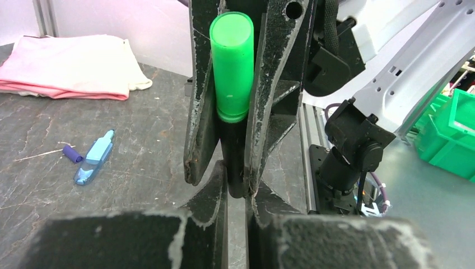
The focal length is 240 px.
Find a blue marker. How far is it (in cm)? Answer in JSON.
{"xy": [99, 151], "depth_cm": 35.1}
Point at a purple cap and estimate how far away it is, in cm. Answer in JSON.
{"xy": [70, 152], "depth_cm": 33.9}
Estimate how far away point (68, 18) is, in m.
0.649
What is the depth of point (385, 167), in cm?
52.8
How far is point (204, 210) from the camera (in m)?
0.074
